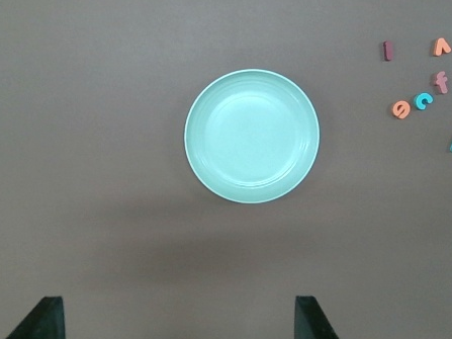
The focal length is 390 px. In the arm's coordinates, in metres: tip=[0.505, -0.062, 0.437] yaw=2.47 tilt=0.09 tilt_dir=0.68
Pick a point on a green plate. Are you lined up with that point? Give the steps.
Green plate: pixel (251, 136)
Spot straight below the gripper: (203, 148)
Gap right in the picture ≈ 0.071 m
Gap up in the picture ≈ 0.017 m
Picture right, in the arm's axes = (cos(yaw), sin(yaw)) = (cos(2.47), sin(2.47)) = (-0.783, 0.622)
Picture up, in the arm's axes = (-sin(yaw), cos(yaw)) = (-0.622, -0.783)
Move = gap right · picture right + gap up · picture up = 0.071 · (-0.783, 0.622) + 0.017 · (-0.622, -0.783) = (-0.066, 0.031) m
New position = tip + move = (0.505, -0.062) + (-0.066, 0.031) = (0.439, -0.031) m
Length of the move = √((-0.066)² + 0.031²) = 0.073 m
Lined up (within 0.02 m)? 0.073 ≥ 0.02, so no
